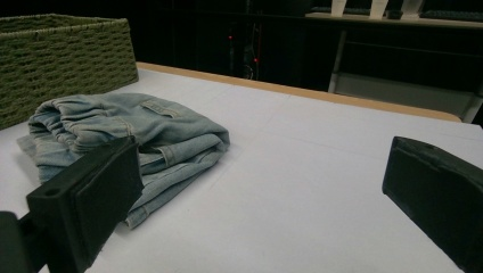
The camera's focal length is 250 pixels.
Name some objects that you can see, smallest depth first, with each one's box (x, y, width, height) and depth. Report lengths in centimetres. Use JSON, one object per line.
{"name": "folded blue denim jeans", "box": [18, 93, 212, 136], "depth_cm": 26.0}
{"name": "green woven basket", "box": [0, 14, 138, 115], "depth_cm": 36.8}

